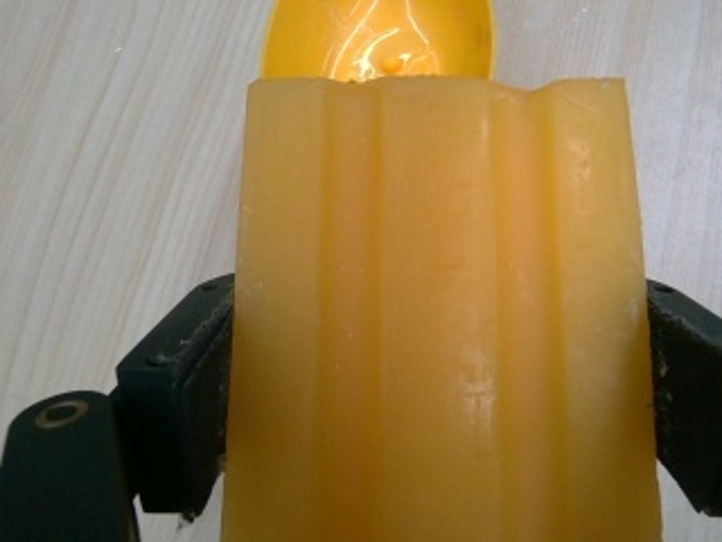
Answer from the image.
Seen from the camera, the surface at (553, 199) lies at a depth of 8.0 centimetres.
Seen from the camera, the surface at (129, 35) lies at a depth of 25.2 centimetres.
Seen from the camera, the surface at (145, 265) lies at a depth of 22.6 centimetres.
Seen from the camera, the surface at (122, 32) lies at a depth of 25.3 centimetres.
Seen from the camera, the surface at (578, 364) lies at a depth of 7.7 centimetres.
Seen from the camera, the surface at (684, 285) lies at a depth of 17.9 centimetres.
